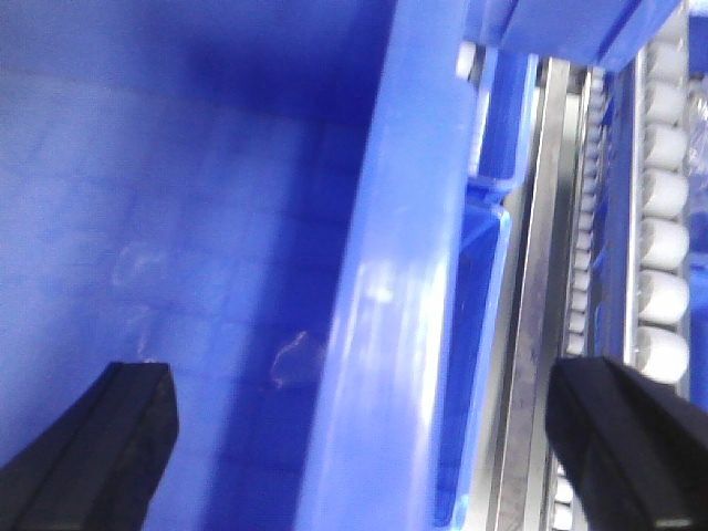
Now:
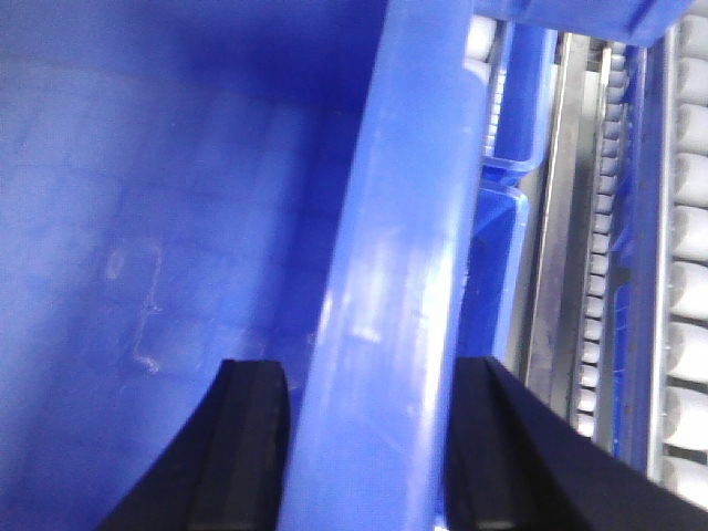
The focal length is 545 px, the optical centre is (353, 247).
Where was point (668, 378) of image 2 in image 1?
hidden
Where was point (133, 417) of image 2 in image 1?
hidden
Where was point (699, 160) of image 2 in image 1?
[665, 176]
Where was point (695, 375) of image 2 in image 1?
[662, 377]
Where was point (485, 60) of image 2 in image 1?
[465, 82]
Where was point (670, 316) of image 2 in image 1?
[639, 321]
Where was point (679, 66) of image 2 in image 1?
[646, 89]
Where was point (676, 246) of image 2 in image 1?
[644, 255]
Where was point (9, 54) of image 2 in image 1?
[15, 72]
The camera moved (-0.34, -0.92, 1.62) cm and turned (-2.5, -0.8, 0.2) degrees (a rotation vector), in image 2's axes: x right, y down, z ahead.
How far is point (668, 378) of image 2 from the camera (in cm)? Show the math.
Match in image 1: hidden, so can't triangulate
Estimated depth ≈ 29.1 cm
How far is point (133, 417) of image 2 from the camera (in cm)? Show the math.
Match in image 1: hidden, so can't triangulate
Estimated depth ≈ 24.6 cm
